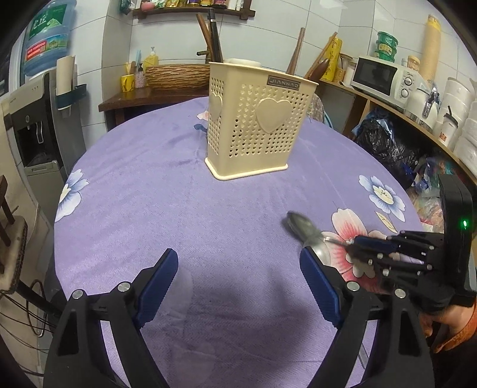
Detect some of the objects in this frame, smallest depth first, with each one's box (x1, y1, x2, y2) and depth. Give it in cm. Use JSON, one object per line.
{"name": "beige plastic basket", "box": [205, 63, 318, 180], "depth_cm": 20.3}
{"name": "brown wicker basket", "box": [145, 64, 210, 90], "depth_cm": 64.3}
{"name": "yellow cup", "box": [121, 74, 135, 92], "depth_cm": 74.7}
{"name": "brown wicker basket", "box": [333, 67, 345, 83], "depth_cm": 87.9}

